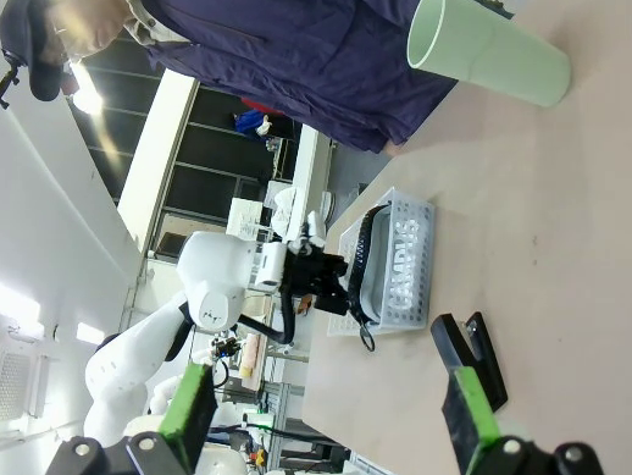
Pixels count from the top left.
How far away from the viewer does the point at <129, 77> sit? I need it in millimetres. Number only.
5351

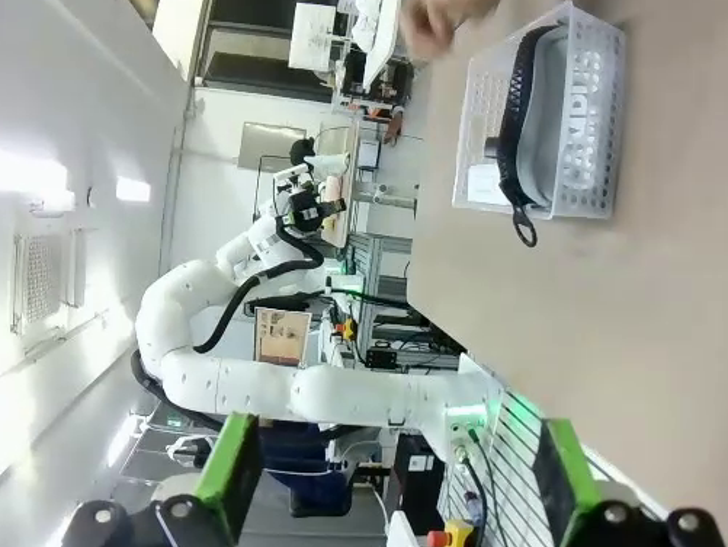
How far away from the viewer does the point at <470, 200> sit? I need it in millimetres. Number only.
661

